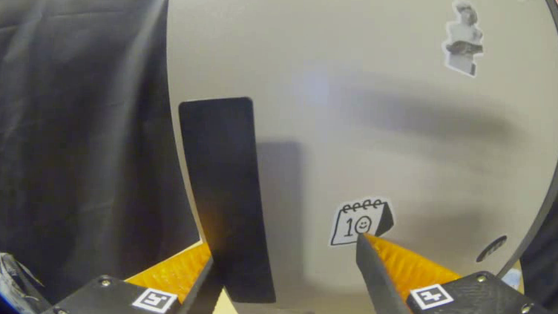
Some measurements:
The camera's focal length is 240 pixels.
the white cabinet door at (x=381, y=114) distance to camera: 117 millimeters
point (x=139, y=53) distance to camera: 510 millimeters
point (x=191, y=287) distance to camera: 93 millimeters
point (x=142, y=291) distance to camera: 76 millimeters
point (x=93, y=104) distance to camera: 433 millimeters
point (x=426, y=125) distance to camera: 116 millimeters
